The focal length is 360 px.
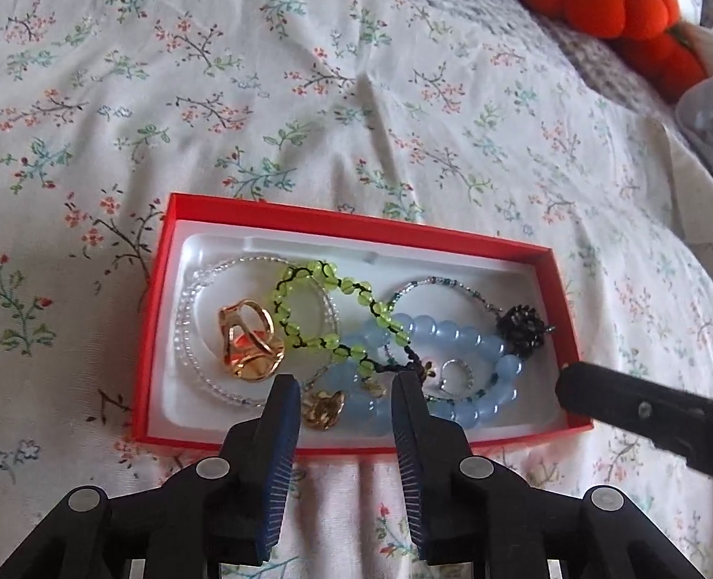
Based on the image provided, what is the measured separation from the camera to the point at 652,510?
0.218 m

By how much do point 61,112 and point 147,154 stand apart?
0.076 m

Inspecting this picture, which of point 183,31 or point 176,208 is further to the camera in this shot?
point 183,31

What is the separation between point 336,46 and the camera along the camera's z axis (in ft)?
1.067

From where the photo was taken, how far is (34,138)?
185mm

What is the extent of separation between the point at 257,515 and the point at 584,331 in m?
0.263

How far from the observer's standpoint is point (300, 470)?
0.569 feet

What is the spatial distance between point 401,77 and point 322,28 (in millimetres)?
84

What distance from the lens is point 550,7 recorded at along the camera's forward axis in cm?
59.6

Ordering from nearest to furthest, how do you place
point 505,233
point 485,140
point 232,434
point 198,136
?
point 232,434 → point 198,136 → point 505,233 → point 485,140

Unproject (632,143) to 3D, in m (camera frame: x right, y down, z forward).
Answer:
(0.359, -0.184, 0.441)

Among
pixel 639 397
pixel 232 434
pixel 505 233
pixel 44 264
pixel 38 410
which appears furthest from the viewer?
pixel 505 233

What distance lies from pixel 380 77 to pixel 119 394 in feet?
1.052

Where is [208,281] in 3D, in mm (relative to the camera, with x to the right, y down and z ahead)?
(-59, -3, 161)

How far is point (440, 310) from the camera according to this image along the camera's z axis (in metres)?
0.188

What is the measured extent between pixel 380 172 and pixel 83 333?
7.72 inches

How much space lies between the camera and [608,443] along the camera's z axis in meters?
0.230

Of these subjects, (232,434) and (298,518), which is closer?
(232,434)

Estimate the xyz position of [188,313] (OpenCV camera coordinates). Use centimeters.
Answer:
(-6.4, 0.9, 15.3)

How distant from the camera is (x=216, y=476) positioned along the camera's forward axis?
0.074 metres

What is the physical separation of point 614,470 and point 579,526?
219 mm

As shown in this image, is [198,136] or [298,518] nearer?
[298,518]

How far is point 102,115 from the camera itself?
21.2cm
